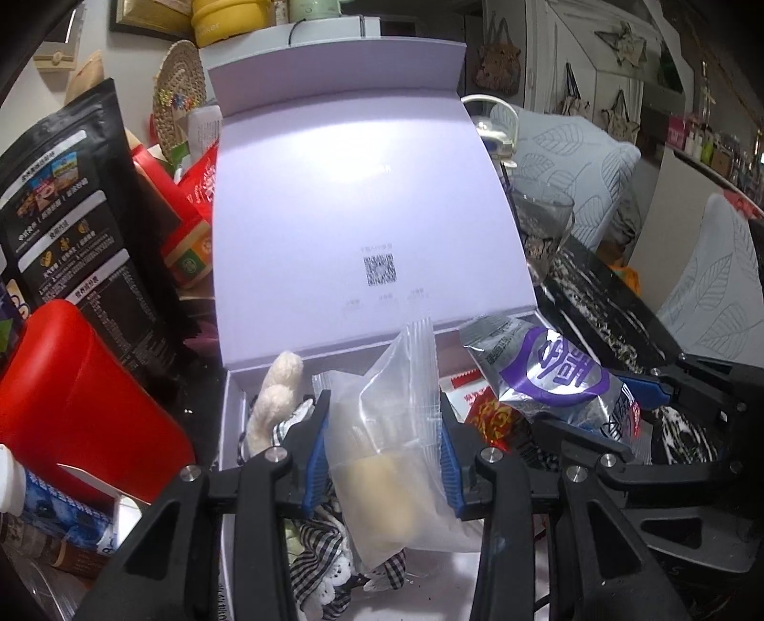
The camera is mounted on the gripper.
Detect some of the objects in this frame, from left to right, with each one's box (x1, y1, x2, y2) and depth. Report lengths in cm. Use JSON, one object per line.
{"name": "red snack packet", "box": [179, 141, 218, 225], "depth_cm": 27.6}
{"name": "white cardboard box", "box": [209, 37, 536, 469], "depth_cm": 18.9}
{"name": "plush toy", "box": [246, 352, 303, 457], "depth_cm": 11.8}
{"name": "grey leaf-patterned chair", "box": [489, 106, 640, 250], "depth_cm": 42.4}

